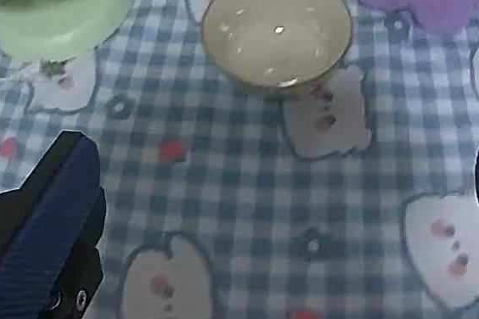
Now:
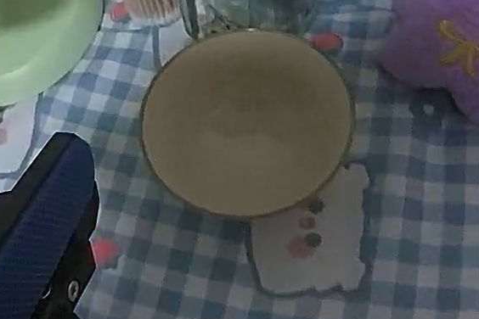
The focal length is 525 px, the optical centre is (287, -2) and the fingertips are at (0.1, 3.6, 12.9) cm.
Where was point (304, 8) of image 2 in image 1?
out of view
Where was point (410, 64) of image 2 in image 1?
out of view
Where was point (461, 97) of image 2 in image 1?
[420, 12]
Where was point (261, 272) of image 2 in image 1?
[296, 145]
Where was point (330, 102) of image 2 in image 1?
[333, 16]
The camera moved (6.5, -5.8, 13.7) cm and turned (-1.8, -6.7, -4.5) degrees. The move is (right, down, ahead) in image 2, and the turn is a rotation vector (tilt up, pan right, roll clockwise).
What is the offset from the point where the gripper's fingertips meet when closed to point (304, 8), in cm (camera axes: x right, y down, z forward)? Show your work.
Match in image 1: out of view, so can't triangulate
Depth ≈ 38.6 cm
Right of the camera = (x - centre x) × depth / focal length = (304 - 287) × 38.6 / 525 = 1.2 cm
Down from the camera = (y - centre y) × depth / focal length = (8 - (-2)) × 38.6 / 525 = 0.7 cm
From the fingertips = (right, down, depth) - fingertips = (1.2, 0.7, 38.6) - (0.1, 3.6, 12.9) = (1.1, -2.9, 25.7) cm
Between the fingers? no
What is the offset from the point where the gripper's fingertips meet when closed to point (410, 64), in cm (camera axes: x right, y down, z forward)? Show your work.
Match in image 1: out of view, so can't triangulate
Depth ≈ 35.7 cm
Right of the camera ≈ 8.6 cm
Down from the camera ≈ 4.7 cm
From the fingertips = (right, down, depth) - fingertips = (8.6, 4.7, 35.7) - (0.1, 3.6, 12.9) = (8.5, 1.1, 22.8) cm
Between the fingers? no
